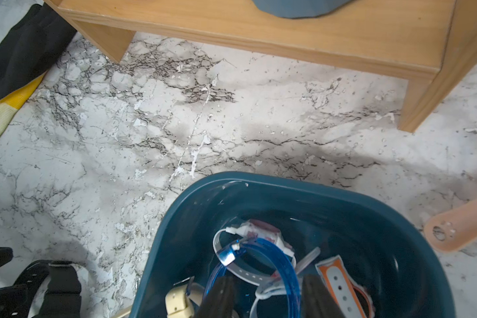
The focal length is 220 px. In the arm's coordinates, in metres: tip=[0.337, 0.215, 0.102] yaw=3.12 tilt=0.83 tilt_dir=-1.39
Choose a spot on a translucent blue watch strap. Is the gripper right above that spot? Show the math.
Translucent blue watch strap: pixel (280, 259)
Going straight down, the gripper lands at: (278, 276)
Gap right in the picture: about 0.001 m
Gap up in the picture: about 0.010 m
Picture right, in the arm's axes = (cos(yaw), sin(yaw)) = (cos(3.12), sin(3.12)) = (-1.000, 0.022)
Picture up, in the arm's axes = (-sin(yaw), cos(yaw)) = (-0.022, -1.000)
Move = gap right * picture right + gap up * picture up = 0.001 * (-1.000, 0.022) + 0.010 * (-0.022, -1.000) = (-0.001, -0.010) m
Target = tip + move = (0.337, 0.215) + (-0.001, -0.010) = (0.336, 0.205) m
Length of the move = sqrt((-0.001)^2 + (-0.010)^2) = 0.010 m
Lined up (within 0.02 m)? 0.010 < 0.02, so yes
